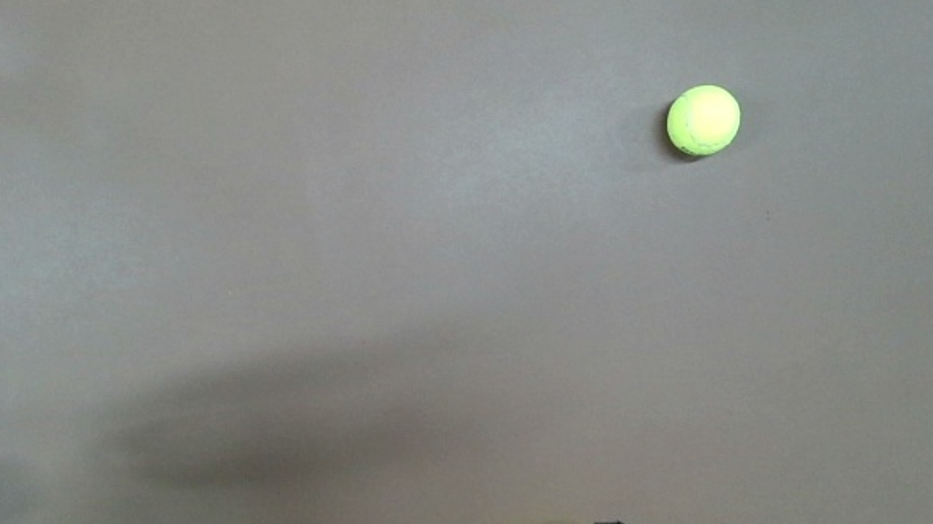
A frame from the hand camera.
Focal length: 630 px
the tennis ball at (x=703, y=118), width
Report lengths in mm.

Close to 64 mm.

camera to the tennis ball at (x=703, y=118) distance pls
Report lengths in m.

Its depth is about 0.582 m.

